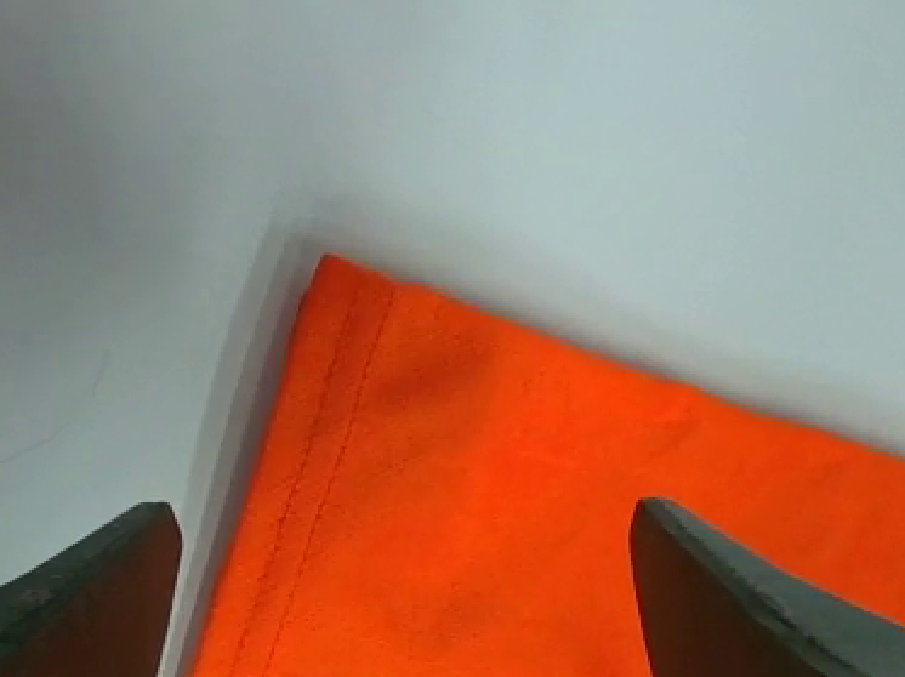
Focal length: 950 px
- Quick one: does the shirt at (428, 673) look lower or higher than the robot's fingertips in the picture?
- lower
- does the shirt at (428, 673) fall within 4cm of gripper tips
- no
